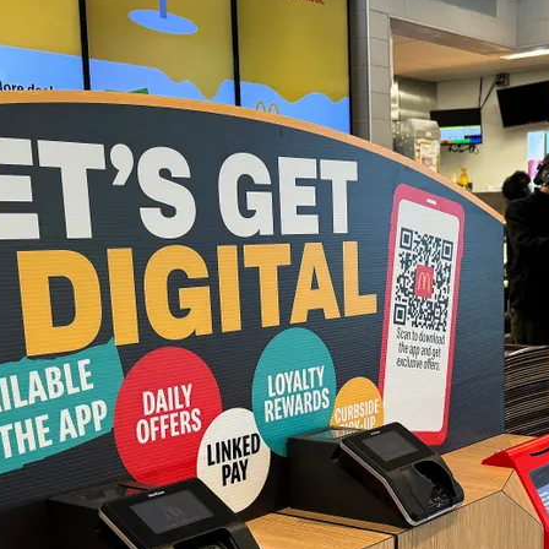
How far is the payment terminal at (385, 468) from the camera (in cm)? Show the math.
Edges: (286, 485), (460, 485)
Physical size ≈ 27.3 cm
Size in pixels = 460 − 286 = 174 px
Focal length ≈ 960 px
Depth = focal length × physical size ÷ size in pixels = 960 × 27.3 ÷ 174 = 150.6 cm
